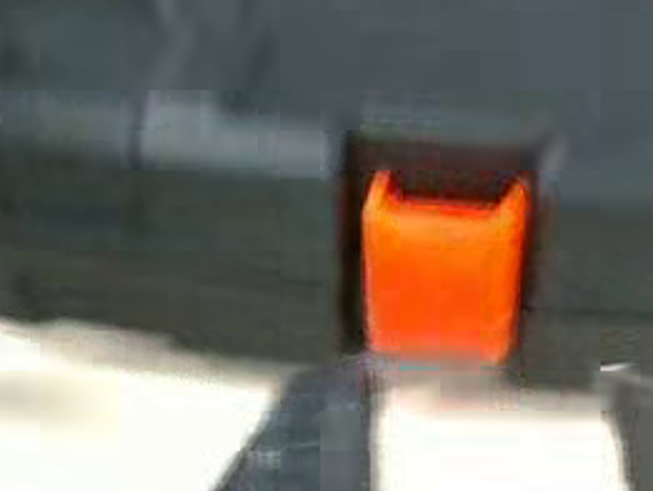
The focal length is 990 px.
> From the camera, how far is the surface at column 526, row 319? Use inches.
Maybe 7.2 inches.
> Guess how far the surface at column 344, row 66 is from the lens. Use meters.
It's 0.191 meters away.
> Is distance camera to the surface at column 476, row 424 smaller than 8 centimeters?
no
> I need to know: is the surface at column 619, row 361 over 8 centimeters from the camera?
yes
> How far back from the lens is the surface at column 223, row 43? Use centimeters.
Roughly 20.0 centimeters.
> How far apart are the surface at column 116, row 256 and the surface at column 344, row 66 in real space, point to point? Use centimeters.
My estimate is 5.5 centimeters.
